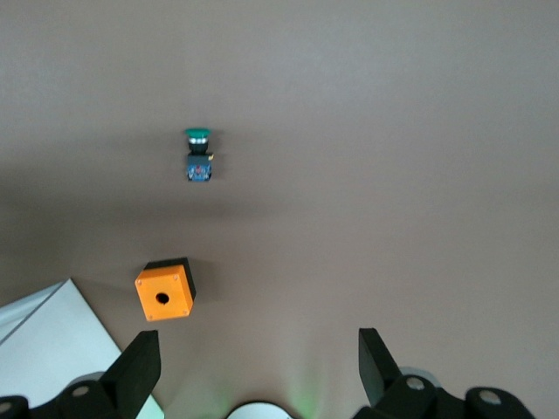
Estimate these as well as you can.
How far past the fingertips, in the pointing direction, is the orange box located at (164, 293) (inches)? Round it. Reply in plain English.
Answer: About 15 inches.
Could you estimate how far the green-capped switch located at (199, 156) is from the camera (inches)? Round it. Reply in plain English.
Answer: About 20 inches.
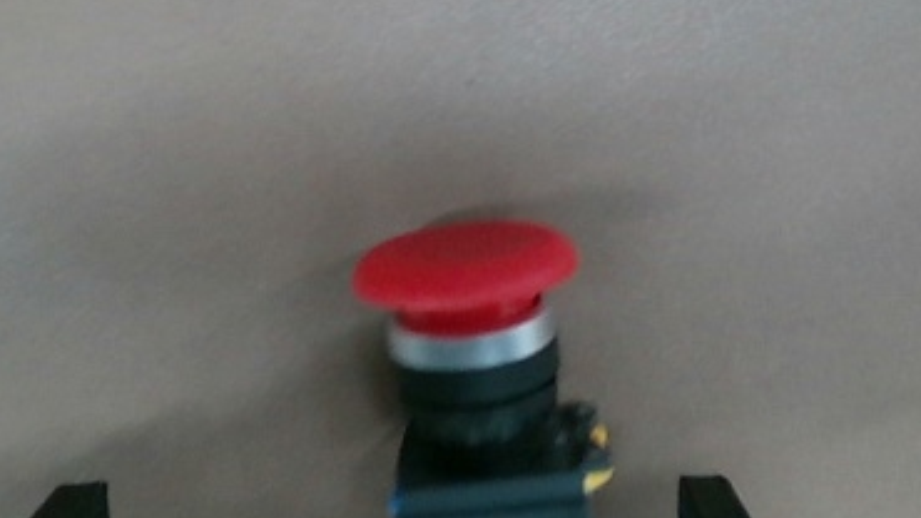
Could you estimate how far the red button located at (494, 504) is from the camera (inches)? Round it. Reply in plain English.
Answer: About 7 inches.
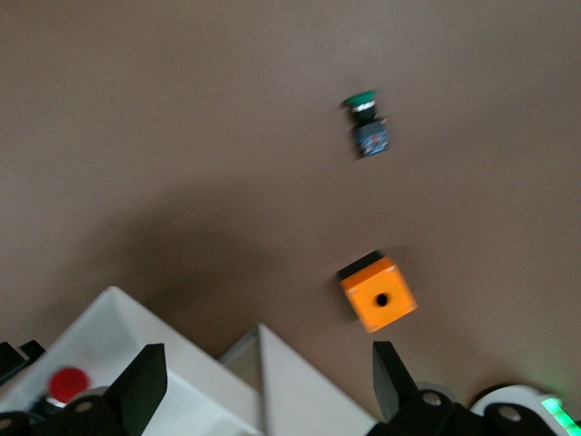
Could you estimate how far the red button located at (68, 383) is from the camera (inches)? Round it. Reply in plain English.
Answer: About 14 inches.
